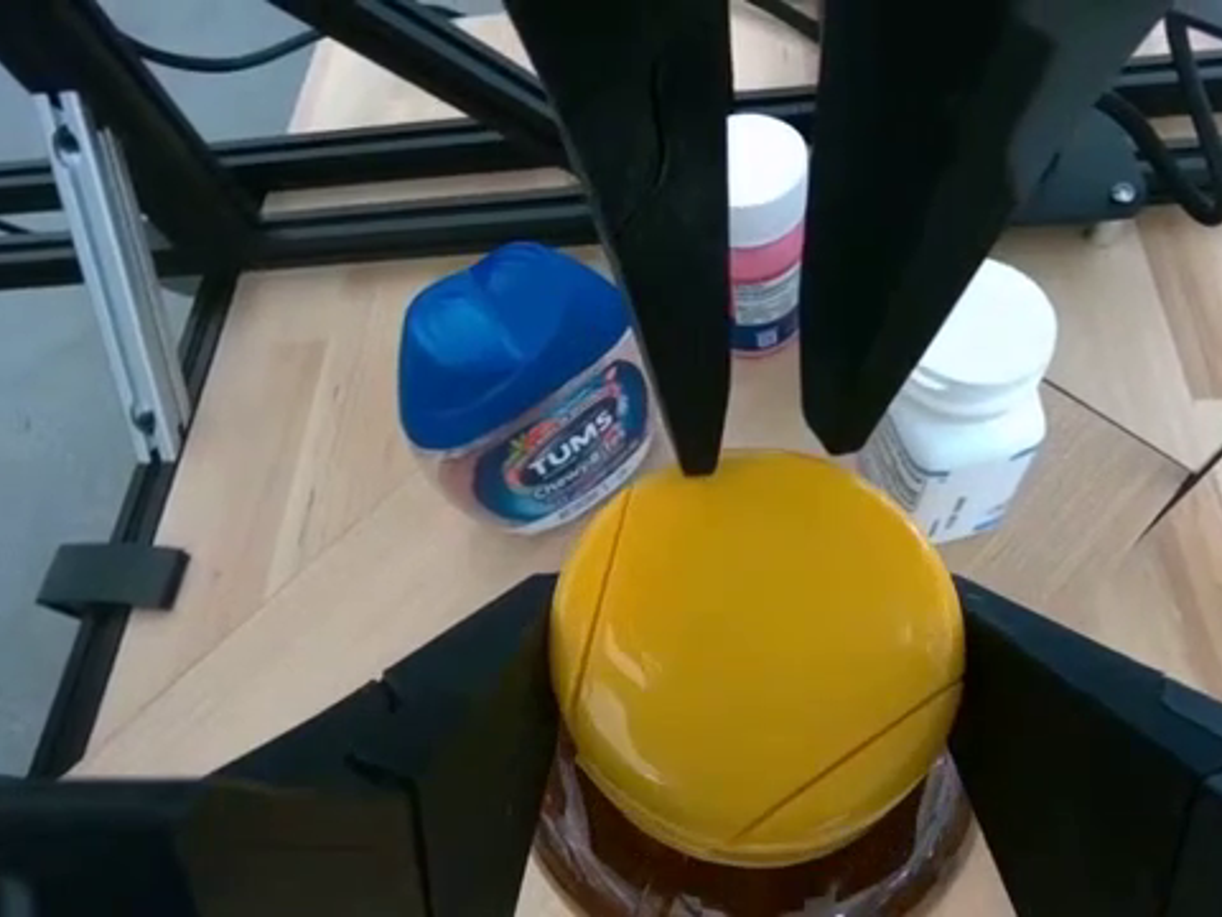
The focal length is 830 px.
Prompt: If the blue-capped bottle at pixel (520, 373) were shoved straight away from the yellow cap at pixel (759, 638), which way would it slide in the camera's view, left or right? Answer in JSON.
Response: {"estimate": "left"}

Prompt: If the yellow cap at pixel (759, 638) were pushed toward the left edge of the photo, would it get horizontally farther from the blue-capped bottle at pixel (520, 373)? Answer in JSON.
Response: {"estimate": "no"}

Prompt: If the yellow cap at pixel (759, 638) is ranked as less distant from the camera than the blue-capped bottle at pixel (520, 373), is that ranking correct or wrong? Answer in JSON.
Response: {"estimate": "correct"}

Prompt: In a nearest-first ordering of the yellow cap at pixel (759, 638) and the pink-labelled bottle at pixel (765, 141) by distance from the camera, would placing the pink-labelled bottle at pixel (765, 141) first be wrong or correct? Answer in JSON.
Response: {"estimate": "wrong"}

